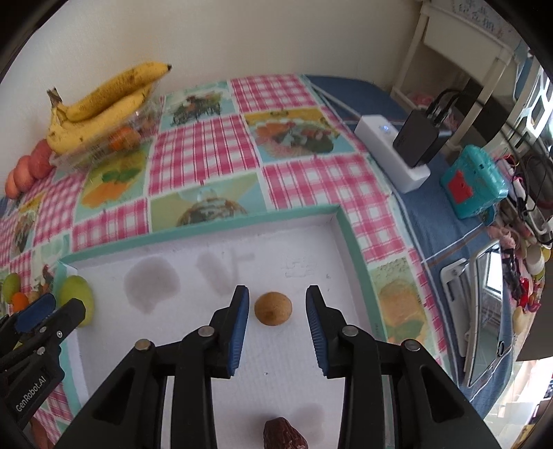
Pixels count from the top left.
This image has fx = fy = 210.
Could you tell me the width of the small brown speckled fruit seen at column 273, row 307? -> about 1.0 in
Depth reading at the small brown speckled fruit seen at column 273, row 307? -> about 5.5 in
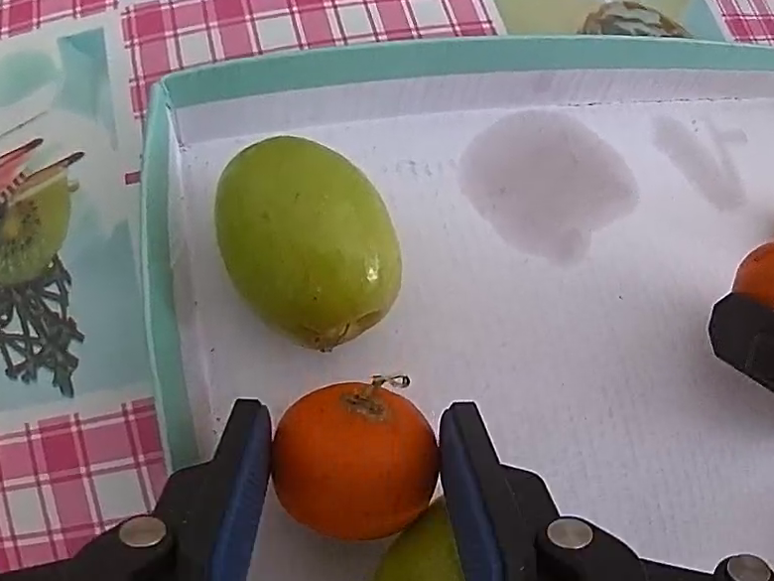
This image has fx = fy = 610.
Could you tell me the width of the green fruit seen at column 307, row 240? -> about 1.4 in
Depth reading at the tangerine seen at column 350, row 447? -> about 4.3 in
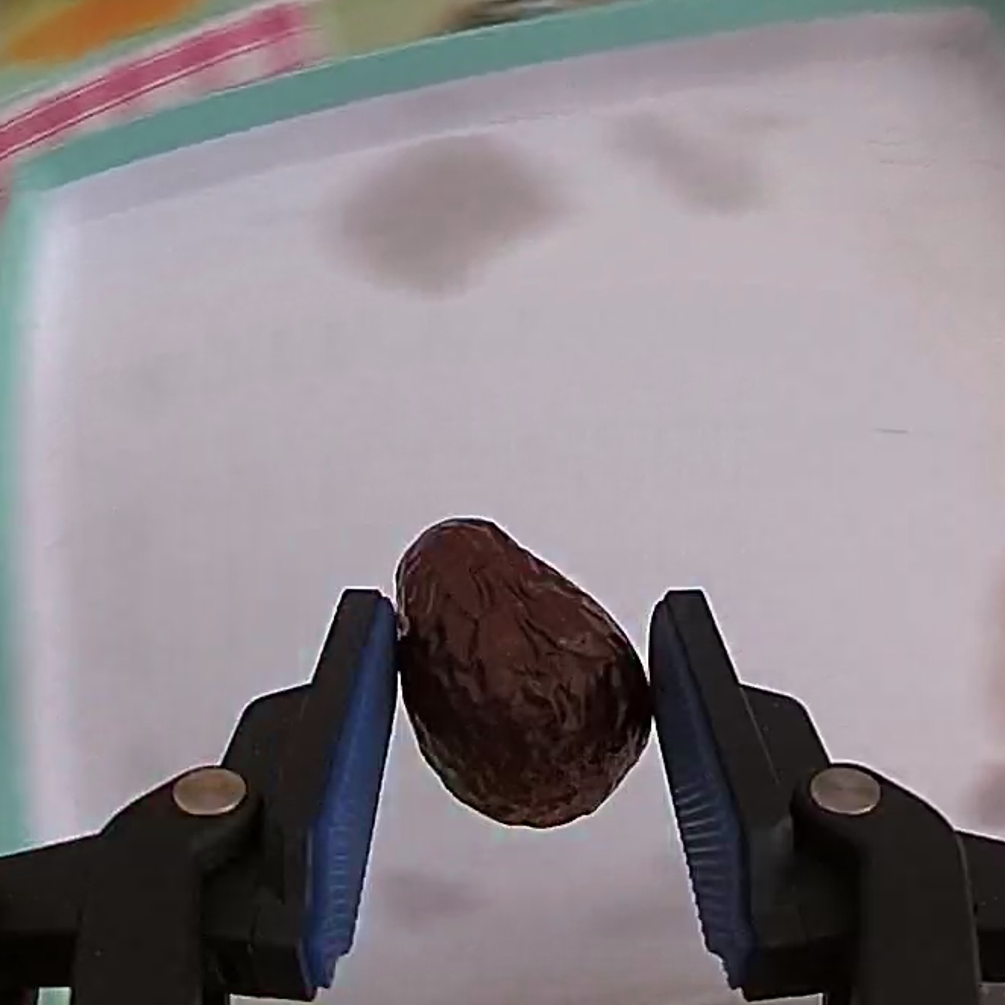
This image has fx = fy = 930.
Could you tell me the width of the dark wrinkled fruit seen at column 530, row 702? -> about 1.4 in
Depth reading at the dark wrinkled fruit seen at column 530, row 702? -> about 4.1 in
